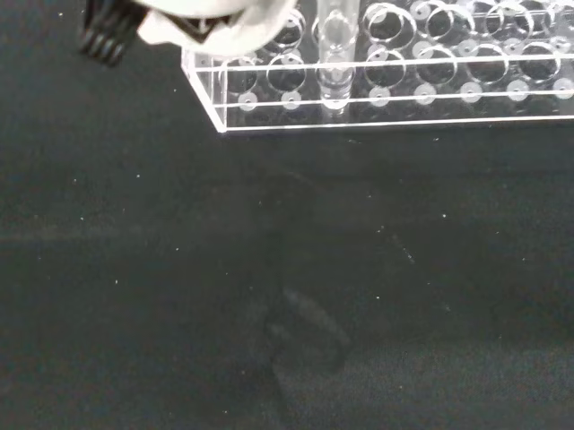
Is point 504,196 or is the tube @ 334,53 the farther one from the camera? point 504,196
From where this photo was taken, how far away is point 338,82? Looks like 262 millimetres.
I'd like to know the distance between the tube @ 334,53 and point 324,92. About 45 millimetres apart.
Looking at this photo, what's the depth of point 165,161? Around 300 millimetres.
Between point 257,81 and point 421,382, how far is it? Looks like 176 millimetres.
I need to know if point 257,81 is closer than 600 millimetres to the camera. Yes.
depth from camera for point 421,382 It's 265 millimetres away.
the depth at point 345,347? About 271 millimetres.
